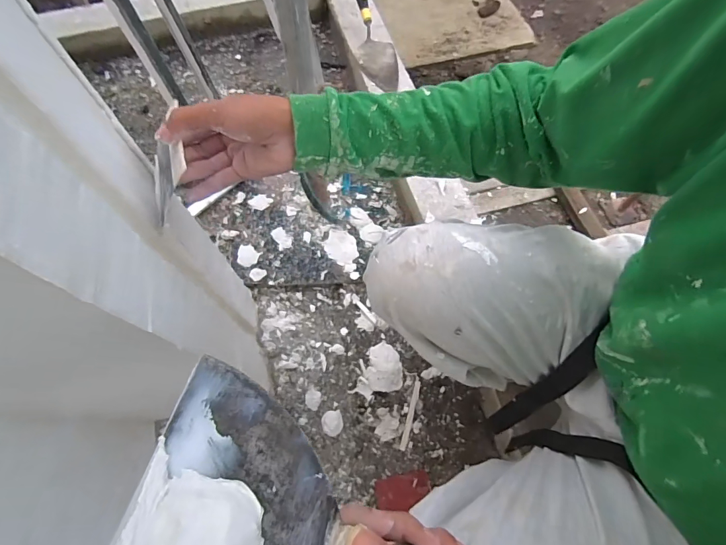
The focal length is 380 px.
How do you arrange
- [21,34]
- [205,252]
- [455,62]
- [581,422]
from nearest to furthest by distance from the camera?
[21,34]
[581,422]
[205,252]
[455,62]

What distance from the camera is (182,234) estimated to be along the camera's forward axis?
44.4 cm

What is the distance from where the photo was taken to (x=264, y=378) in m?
0.688

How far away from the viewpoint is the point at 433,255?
0.996ft

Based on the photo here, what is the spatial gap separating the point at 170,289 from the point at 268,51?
100.7 cm

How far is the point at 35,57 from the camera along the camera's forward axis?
9.97 inches

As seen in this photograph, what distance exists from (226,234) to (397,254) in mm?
610

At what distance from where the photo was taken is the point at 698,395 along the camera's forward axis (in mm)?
260

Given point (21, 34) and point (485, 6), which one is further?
point (485, 6)

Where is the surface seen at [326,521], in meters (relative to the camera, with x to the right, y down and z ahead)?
(-0.019, 0.131, 0.196)

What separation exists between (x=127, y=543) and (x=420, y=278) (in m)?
0.231

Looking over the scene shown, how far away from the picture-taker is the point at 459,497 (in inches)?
13.71

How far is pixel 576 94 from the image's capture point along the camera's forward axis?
29.5 centimetres

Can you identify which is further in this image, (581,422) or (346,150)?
(581,422)

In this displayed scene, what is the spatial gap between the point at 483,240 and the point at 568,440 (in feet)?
0.775

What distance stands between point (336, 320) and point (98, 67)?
99.1 cm

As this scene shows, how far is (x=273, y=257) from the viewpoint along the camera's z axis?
0.828 meters

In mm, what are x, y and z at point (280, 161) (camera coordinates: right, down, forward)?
(-73, -98, 333)

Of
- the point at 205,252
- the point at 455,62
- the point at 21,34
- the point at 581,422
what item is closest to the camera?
the point at 21,34

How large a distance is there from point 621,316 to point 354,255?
0.603 metres

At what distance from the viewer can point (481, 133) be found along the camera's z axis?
0.351m

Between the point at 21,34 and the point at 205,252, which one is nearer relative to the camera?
the point at 21,34

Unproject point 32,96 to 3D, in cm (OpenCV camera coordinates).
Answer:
(-20.5, -10.9, 23.3)
